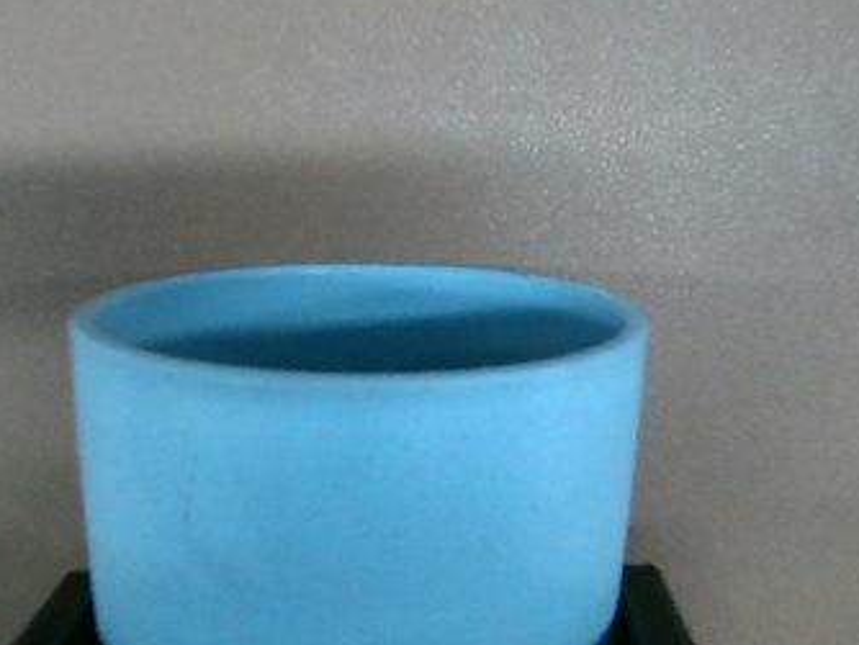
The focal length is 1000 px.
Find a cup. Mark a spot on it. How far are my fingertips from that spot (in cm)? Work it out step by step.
Where the fingertips would meet: at (365, 599), depth ~ 16.4 cm
Cup: at (358, 471), depth ~ 10.5 cm
Forward = object depth - fingertip depth = 10.5 - 16.4 = -5.9 cm
Right of the fingertips ~ 0.3 cm
Down from the fingertips ~ -3.5 cm
Straight-line distance = sqrt(forward**2 + right**2 + down**2) = sqrt((-5.9)**2 + 0.3**2 + (-3.5)**2) = 6.9 cm
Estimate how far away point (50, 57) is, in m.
0.172
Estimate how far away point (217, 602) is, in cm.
11.0
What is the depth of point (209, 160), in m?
0.173
